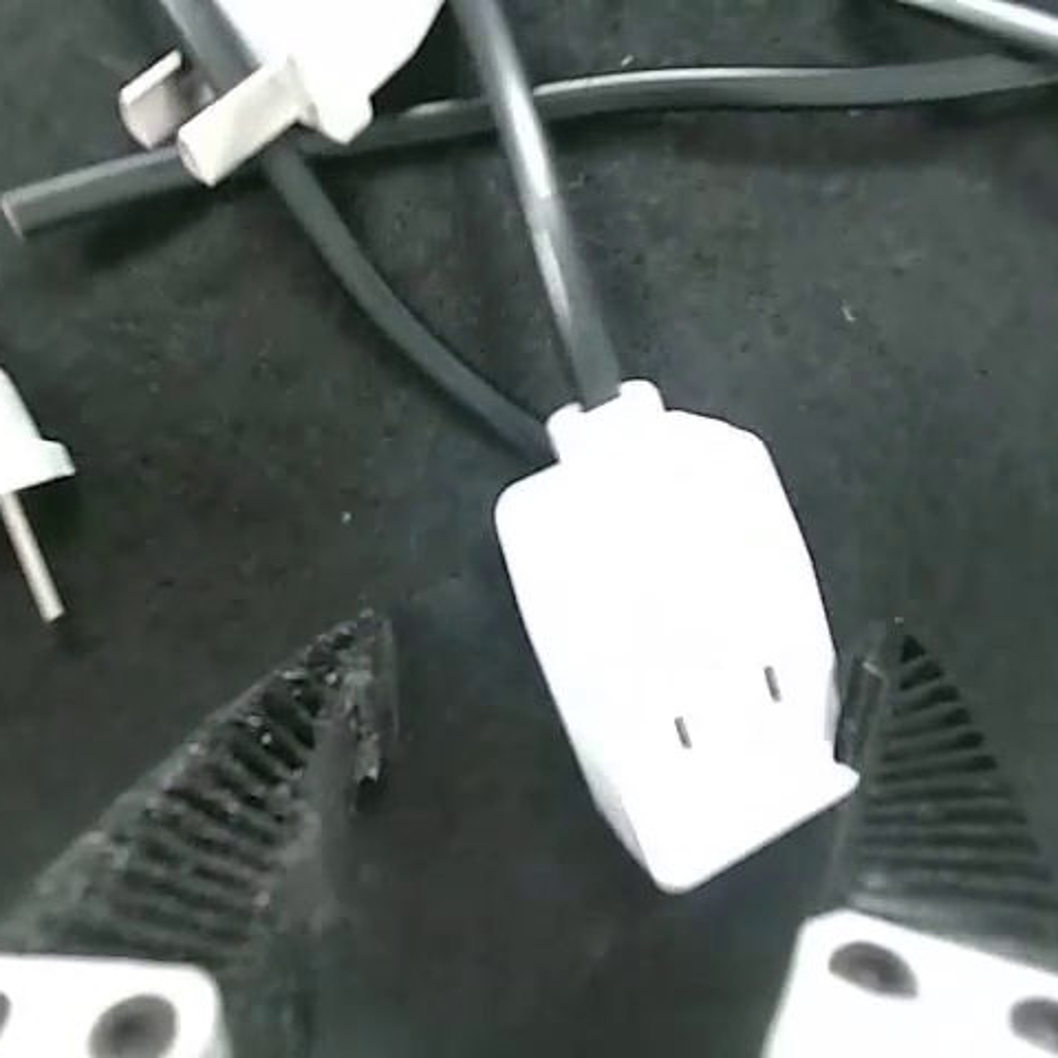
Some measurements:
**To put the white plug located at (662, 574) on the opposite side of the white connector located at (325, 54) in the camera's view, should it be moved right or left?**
Left

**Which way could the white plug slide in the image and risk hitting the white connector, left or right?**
Left

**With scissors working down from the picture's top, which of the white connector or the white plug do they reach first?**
The white connector

